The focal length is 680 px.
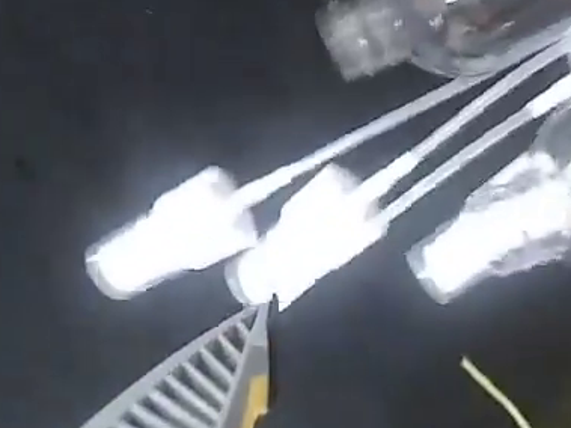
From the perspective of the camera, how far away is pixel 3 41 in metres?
0.200

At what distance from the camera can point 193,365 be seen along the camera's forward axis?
0.112 meters

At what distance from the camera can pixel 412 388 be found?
0.669 ft

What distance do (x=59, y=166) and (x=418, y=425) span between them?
0.432ft

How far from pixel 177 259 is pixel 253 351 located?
0.302 feet

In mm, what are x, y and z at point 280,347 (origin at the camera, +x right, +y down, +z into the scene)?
(-1, 40, 208)

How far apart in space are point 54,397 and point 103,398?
0.052ft

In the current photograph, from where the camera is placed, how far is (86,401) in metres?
0.224

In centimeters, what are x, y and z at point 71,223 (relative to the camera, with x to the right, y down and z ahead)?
(-6.3, 0.3, 21.0)

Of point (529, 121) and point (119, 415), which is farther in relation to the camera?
point (529, 121)

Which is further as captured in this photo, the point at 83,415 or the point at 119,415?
the point at 83,415

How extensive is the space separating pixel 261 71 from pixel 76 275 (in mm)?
84

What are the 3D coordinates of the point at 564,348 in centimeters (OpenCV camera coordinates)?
(8.1, 3.9, 19.3)

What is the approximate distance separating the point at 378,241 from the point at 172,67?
0.075m

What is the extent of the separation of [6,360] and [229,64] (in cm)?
11.9

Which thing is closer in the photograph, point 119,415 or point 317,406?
point 119,415

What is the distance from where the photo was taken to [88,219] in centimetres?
20.9

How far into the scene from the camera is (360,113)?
0.614ft

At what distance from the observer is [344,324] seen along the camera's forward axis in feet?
0.665

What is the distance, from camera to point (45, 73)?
0.657 feet

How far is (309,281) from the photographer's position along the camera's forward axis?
0.654 feet
